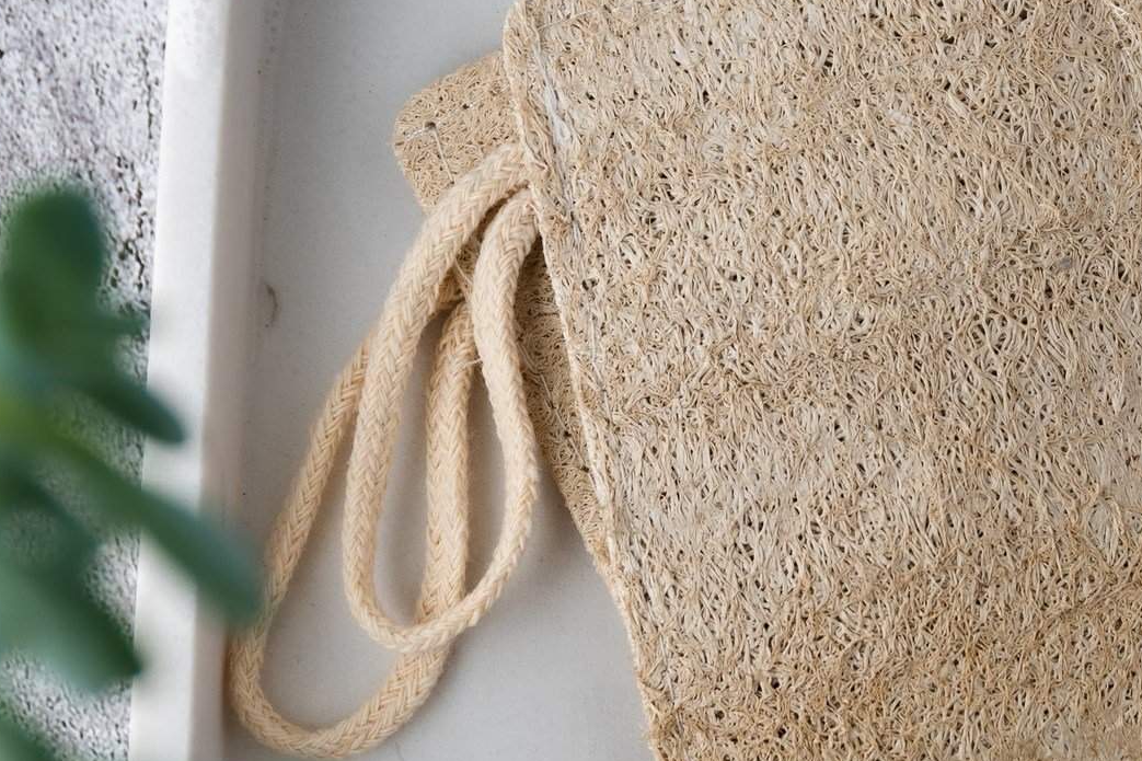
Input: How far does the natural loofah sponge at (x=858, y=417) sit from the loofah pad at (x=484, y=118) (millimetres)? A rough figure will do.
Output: 61 mm
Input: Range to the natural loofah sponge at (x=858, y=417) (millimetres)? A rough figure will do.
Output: 349 mm
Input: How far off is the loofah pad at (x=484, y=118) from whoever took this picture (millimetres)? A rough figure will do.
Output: 357 mm
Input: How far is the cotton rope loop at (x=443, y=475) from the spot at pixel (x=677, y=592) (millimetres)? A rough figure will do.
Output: 33 mm
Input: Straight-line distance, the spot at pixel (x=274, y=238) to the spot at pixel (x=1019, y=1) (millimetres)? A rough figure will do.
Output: 99 mm
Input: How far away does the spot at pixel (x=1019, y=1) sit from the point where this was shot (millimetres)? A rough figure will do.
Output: 356 mm
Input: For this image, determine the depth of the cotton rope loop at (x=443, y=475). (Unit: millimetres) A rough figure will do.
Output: 355 mm
